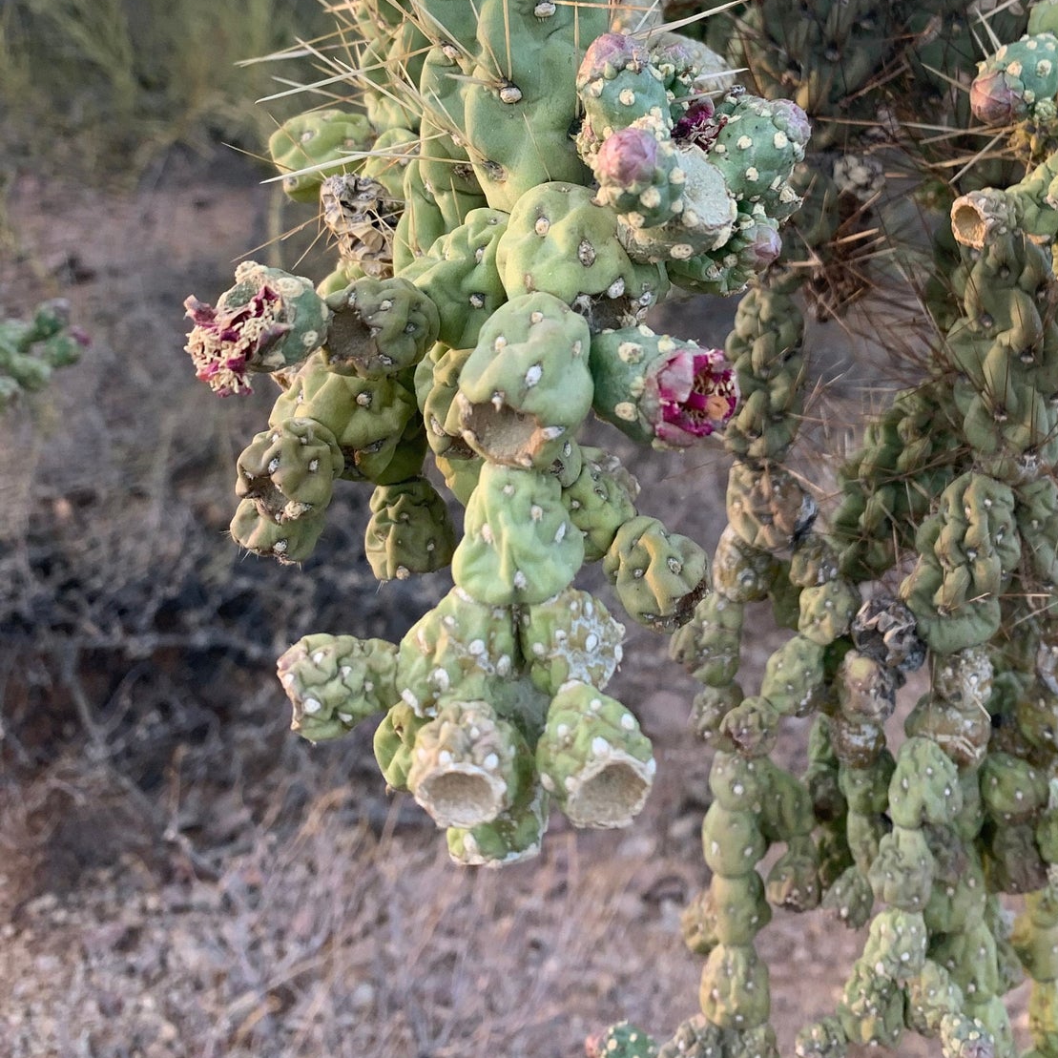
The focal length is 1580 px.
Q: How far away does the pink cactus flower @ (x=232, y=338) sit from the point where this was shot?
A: 29.7 centimetres.
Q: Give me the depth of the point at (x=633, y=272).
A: 32.1 centimetres.
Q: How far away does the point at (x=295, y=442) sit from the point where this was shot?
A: 33.3 centimetres.
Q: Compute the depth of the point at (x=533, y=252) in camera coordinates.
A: 31.9 centimetres.
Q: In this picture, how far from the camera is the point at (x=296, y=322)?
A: 30.5 centimetres.
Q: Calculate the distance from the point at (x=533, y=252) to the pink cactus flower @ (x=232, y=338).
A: 6.1 centimetres.
